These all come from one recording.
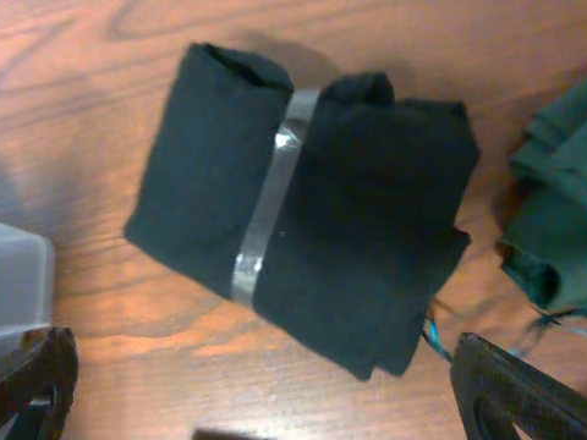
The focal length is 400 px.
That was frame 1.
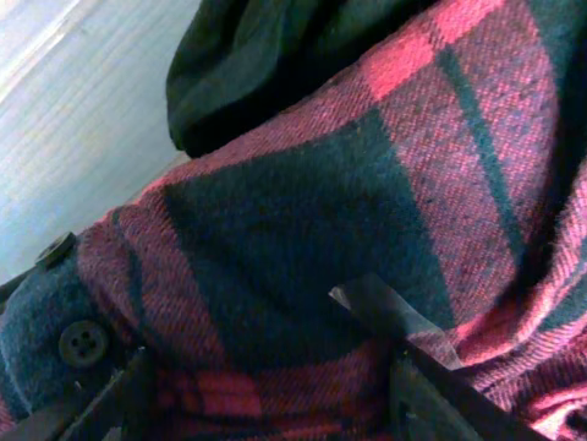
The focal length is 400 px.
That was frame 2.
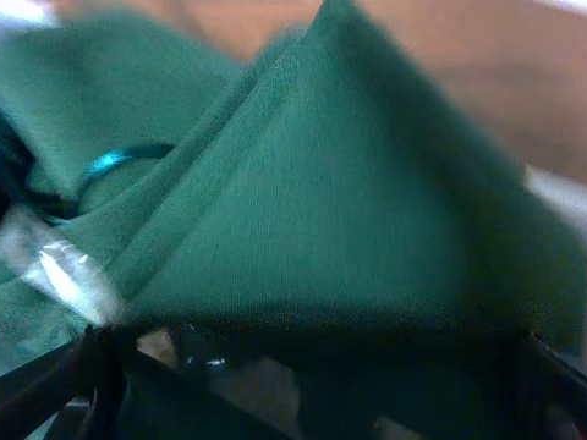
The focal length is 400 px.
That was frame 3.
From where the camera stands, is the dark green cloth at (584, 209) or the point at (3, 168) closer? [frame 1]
The dark green cloth at (584, 209).
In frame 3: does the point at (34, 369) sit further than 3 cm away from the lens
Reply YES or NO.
YES.
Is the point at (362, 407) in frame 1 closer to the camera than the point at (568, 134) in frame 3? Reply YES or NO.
YES.
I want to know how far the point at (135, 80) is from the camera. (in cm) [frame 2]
17.6 cm.
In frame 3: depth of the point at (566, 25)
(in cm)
28.3 cm.
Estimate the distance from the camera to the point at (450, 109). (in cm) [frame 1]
19.3 cm.
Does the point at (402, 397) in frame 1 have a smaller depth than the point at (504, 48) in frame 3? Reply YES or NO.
YES.
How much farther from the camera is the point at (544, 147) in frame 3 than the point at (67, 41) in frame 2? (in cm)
8.1 cm.
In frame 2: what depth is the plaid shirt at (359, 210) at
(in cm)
8.3 cm.
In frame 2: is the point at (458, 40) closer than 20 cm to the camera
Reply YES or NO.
YES.
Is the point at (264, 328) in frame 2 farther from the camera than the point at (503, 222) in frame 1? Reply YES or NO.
NO.
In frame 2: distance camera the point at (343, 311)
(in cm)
8.9 cm.
